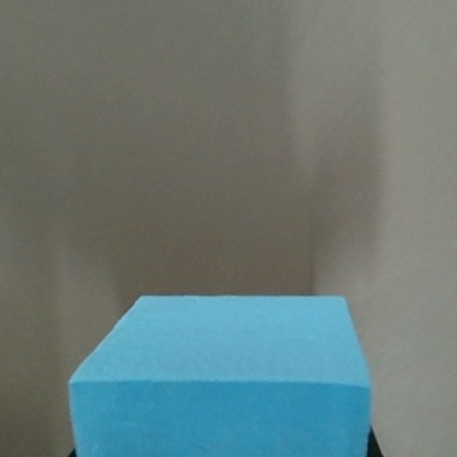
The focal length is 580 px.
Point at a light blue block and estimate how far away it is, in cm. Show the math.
Location: (221, 408)
Edge pixels: (75, 442), (366, 442)
Size in pixels = 366 - 75 = 291 px
Real size ~ 5.8 cm
Depth = focal length * real size / size in pixels = 580 * 5.8 / 291 = 11.6 cm
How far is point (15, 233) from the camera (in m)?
0.21
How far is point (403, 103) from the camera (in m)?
0.20
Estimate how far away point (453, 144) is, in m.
0.20
